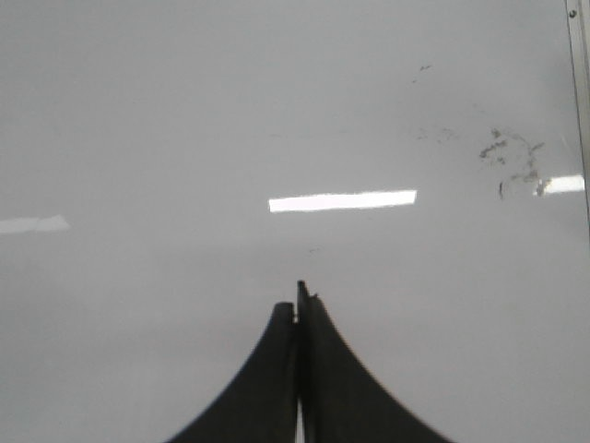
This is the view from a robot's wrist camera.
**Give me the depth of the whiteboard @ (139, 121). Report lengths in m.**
0.390 meters

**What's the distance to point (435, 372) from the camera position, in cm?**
35.0 centimeters

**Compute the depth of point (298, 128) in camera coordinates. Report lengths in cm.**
38.1 centimeters

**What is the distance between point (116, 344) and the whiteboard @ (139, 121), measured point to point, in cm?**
18.7 centimeters

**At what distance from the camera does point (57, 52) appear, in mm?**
395 millimeters

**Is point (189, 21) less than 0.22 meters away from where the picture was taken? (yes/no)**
No

